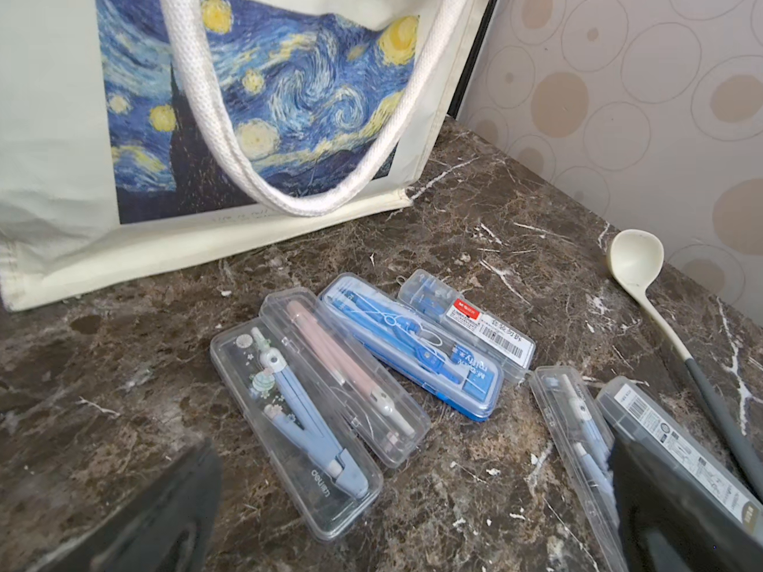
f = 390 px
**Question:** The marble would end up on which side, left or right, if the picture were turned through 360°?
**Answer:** left

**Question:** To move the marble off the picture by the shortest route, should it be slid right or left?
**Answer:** left

